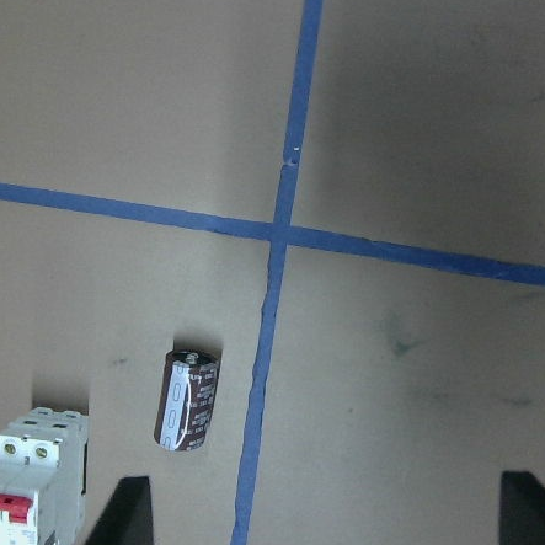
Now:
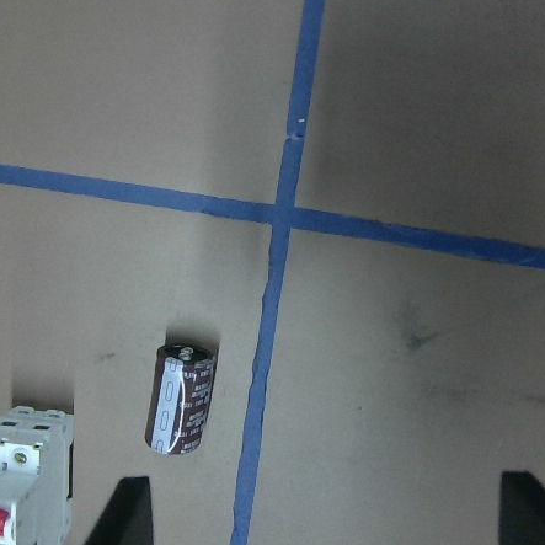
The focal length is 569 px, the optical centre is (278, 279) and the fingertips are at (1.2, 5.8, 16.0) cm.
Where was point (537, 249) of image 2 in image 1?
[509, 264]
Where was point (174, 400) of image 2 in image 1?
[181, 401]
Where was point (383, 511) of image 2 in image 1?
[373, 507]
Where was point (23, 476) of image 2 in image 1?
[44, 469]
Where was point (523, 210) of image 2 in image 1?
[496, 229]
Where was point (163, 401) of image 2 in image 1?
[170, 401]
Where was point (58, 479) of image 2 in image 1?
[74, 474]
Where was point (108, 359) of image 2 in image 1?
[121, 364]
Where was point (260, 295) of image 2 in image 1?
[259, 306]
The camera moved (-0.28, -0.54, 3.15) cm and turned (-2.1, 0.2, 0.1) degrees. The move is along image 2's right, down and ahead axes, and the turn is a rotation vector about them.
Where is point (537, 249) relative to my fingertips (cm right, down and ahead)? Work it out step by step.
In image 1: (509, 264)
Lens distortion: small
Corrected for the turn = (509, 264) rotated by (2.1, -0.2, -0.1) degrees = (507, 243)
Shift in x = 507 - 537 = -30 px
Pixels from centre = 507 - 278 = 229 px
Depth = (focal length × move right - pixels from centre × move ahead) / shift = (569 × (-0.28) - 229 × 3.15) / (-30) = (-159.32 - 721.35) / (-30) = -880.67 / (-30) = 29.4 cm
Right of the camera = (x - centre x) × depth / focal length = (537 - 278) × 29.4 / 569 = 13.4 cm
Down from the camera = (y - centre y) × depth / focal length = (249 - 279) × 29.4 / 569 = -1.6 cm
From the fingertips = (right, down, depth) - fingertips = (13.4, -1.6, 29.4) - (1.2, 5.8, 16.0) = (12.2, -7.4, 13.4) cm
Between the fingers? no
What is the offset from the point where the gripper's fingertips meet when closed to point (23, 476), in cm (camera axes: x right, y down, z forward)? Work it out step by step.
In image 1: (44, 469)
Lens distortion: small
Corrected for the turn = (44, 469) rotated by (2.1, -0.2, -0.1) degrees = (45, 447)
Shift in y = 447 - 476 = -29 px
Pixels from centre = 447 - 279 = 168 px
Depth = (focal length × move down - pixels from centre × move ahead) / shift = (569 × (-0.54) - 168 × 3.15) / (-29) = (-307.26 - 529.2) / (-29) = -836.46 / (-29) = 28.8 cm
Right of the camera = (x - centre x) × depth / focal length = (23 - 278) × 28.8 / 569 = -12.9 cm
Down from the camera = (y - centre y) × depth / focal length = (476 - 279) × 28.8 / 569 = 10.0 cm
From the fingertips = (right, down, depth) - fingertips = (-12.9, 10.0, 28.8) - (1.2, 5.8, 16.0) = (-14.1, 4.2, 12.8) cm
Between the fingers? no
